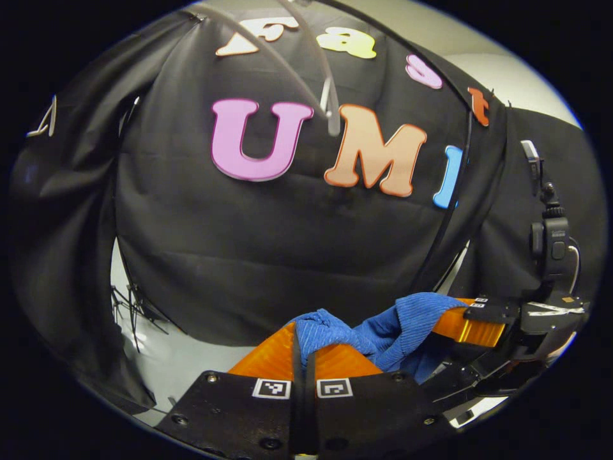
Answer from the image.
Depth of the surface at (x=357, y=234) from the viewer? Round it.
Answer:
26 inches
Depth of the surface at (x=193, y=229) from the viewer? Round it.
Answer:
23 inches
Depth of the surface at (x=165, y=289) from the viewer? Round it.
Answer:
25 inches
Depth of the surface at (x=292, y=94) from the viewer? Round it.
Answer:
19 inches
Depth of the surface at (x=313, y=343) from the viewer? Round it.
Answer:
4 inches
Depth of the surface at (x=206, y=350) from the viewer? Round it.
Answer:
31 inches
